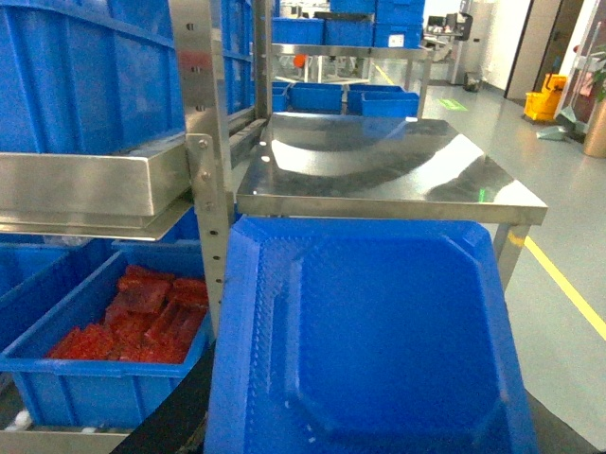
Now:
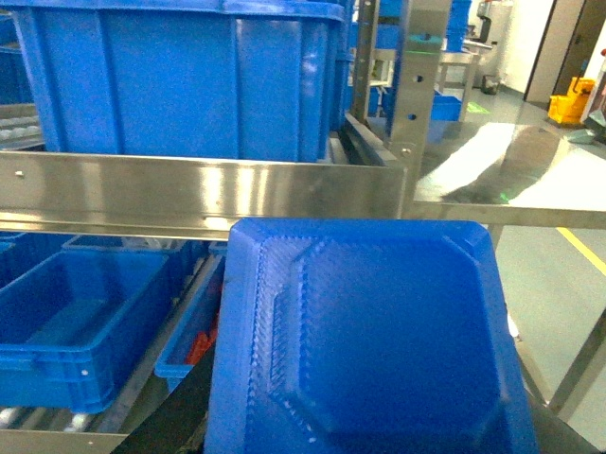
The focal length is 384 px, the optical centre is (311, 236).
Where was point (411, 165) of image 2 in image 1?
[217, 156]
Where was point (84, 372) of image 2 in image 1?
out of view
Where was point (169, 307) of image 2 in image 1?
hidden
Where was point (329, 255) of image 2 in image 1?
moved
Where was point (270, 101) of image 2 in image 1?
[1, 92]
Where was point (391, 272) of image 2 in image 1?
on the gripper
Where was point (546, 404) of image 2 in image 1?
hidden
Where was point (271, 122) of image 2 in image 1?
[9, 113]
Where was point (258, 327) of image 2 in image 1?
moved
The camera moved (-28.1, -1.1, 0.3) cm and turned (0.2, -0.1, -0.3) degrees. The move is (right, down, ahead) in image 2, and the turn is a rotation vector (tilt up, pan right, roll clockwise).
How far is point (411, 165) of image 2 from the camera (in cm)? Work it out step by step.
In image 1: (217, 156)
Lens distortion: small
Without the rotation = (217, 156) rotated by (-0.2, 0.1, 0.3) degrees = (218, 157)
Parallax in x = 218 - 411 = -193 px
Pixels from centre = 218 - 311 = -93 px
Depth = (focal length · move right - pixels from centre · move ahead) / parallax = (384 · (-28.1) - (-93) · 0.3) / (-193) = (-10790.4 - (-27.9)) / (-193) = -10762.5 / (-193) = 55.8 cm
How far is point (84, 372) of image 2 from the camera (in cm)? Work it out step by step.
In image 1: out of view, so can't triangulate
Depth by eye ≈ 71.9 cm
